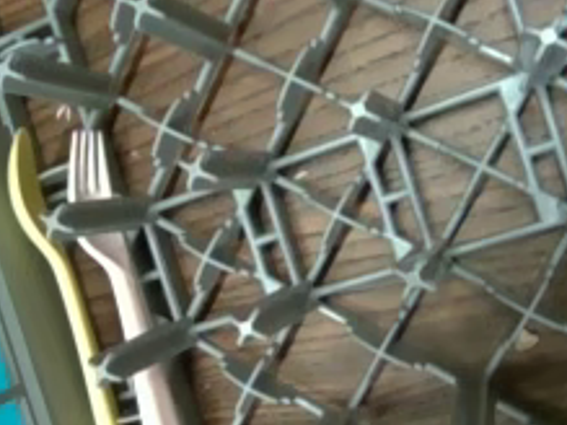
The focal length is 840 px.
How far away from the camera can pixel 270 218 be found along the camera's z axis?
339mm

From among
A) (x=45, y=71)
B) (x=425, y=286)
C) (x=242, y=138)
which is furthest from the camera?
(x=242, y=138)

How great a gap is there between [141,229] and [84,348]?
5.5 centimetres

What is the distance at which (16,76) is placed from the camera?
0.901 ft

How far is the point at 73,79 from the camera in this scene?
316 millimetres

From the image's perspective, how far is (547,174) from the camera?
0.32 meters

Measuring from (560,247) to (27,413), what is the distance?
206 mm

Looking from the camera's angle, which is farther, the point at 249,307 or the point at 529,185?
the point at 249,307

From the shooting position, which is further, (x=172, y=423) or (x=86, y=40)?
(x=86, y=40)

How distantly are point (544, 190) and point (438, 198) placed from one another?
0.121 ft

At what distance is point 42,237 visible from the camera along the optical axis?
32.9 centimetres

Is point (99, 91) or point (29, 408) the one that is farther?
point (99, 91)

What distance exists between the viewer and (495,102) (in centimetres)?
32.0

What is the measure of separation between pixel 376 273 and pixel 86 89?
133mm

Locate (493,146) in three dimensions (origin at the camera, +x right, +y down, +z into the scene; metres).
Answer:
(0.074, -0.023, 0.317)

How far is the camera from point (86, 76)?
1.067 feet

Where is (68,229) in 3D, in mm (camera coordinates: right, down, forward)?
(-73, 6, 278)

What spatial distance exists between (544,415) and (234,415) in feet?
0.40

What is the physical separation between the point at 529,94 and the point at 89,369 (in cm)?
19.6

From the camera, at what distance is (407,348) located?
0.33 m

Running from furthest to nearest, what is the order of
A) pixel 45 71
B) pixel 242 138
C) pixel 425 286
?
pixel 242 138 > pixel 425 286 > pixel 45 71

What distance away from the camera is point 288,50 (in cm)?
33.9

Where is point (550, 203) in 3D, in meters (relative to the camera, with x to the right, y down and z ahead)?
(0.093, -0.002, 0.312)
